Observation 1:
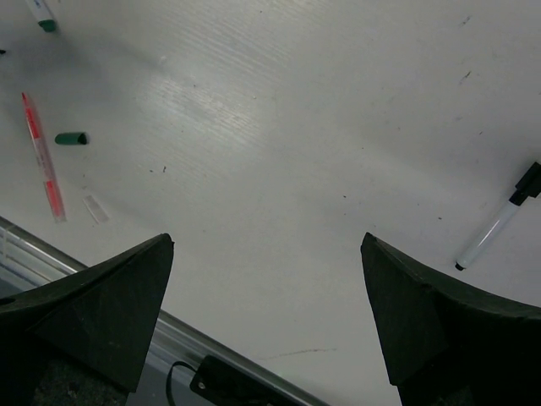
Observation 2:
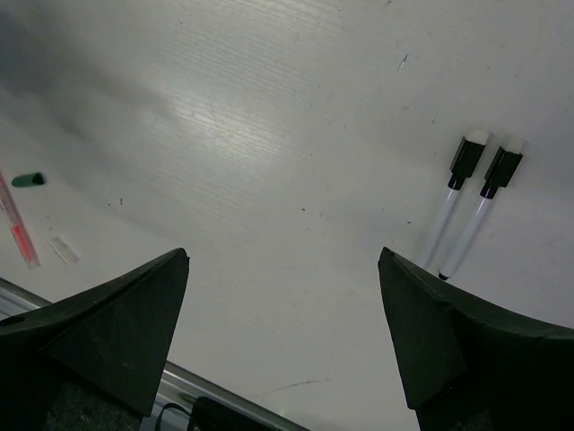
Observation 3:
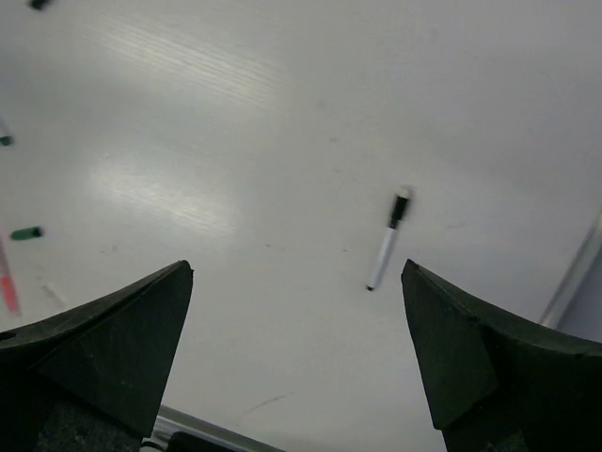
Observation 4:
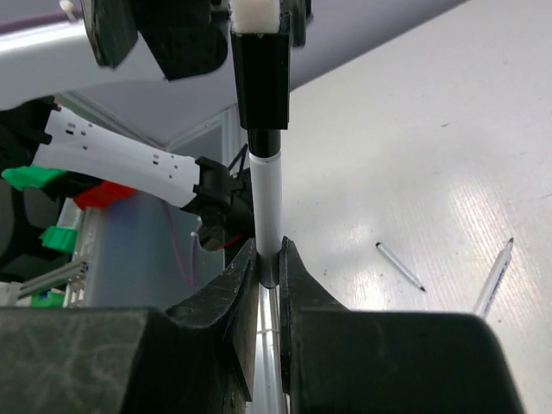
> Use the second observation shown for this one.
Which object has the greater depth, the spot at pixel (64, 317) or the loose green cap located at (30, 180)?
The loose green cap located at (30, 180).
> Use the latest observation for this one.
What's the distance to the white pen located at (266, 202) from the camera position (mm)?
~105 mm.
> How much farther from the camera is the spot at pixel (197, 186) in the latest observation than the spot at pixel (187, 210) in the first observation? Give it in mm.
149 mm.
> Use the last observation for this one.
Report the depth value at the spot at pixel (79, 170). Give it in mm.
~413 mm.
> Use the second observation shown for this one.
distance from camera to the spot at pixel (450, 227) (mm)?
~257 mm.
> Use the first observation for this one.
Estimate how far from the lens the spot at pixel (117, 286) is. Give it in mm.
~100 mm.
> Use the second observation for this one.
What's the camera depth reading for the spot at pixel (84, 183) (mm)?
~336 mm.
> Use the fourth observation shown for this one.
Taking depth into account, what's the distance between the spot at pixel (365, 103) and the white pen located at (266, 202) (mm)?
~542 mm.
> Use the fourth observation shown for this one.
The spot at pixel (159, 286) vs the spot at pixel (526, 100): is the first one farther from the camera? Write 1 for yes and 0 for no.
1
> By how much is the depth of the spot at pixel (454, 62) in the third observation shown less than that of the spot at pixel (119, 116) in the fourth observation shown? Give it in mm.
429 mm.
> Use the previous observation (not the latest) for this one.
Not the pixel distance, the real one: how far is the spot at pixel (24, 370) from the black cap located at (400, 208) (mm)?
~338 mm.
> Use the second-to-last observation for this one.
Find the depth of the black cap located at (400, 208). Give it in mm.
~368 mm.
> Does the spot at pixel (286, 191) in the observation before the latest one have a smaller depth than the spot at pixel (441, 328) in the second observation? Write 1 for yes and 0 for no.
0
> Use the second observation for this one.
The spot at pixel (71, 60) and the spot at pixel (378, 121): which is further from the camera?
The spot at pixel (71, 60).
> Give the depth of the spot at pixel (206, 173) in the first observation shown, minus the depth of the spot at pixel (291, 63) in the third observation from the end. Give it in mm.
77 mm.
